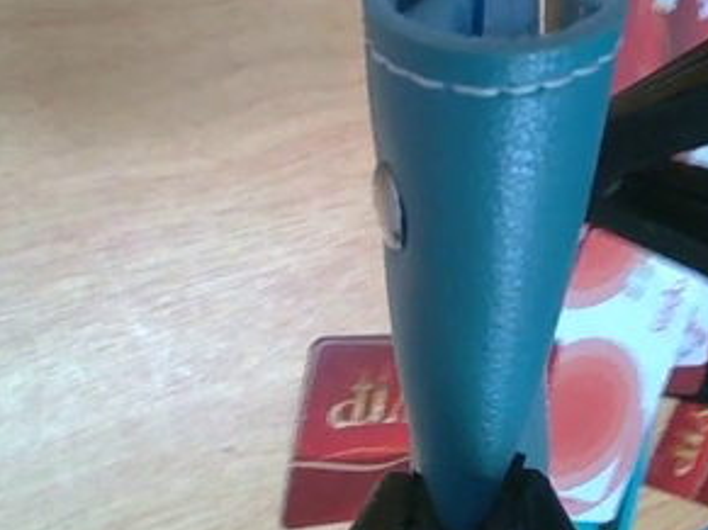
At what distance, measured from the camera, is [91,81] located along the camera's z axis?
20.2 centimetres

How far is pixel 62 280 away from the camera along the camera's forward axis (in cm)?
21.2

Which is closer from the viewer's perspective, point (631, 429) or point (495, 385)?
point (495, 385)

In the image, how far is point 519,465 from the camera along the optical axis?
9.0 cm

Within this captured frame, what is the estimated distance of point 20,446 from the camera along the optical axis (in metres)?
0.219

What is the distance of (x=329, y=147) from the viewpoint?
9.24 inches

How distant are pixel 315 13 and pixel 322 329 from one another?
0.081m

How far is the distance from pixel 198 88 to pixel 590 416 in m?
0.171

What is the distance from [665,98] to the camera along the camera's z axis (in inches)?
5.56

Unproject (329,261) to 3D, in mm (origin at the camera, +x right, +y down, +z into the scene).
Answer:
(-6, -1, 245)

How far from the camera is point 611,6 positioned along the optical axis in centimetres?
6.1

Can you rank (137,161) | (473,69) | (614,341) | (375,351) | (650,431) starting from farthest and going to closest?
(650,431)
(614,341)
(375,351)
(137,161)
(473,69)

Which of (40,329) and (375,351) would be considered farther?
(375,351)

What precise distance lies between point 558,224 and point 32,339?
169 millimetres

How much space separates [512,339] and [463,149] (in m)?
0.017

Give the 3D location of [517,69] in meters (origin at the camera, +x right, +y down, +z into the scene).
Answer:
(0.010, -0.012, 0.057)

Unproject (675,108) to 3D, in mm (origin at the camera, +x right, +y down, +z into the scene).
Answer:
(49, -24, 139)

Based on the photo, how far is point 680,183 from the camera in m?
0.166

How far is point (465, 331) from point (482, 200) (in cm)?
1.1

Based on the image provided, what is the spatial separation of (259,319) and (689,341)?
162 mm

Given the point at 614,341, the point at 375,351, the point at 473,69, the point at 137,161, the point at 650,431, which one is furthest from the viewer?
the point at 650,431

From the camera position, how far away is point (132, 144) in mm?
210
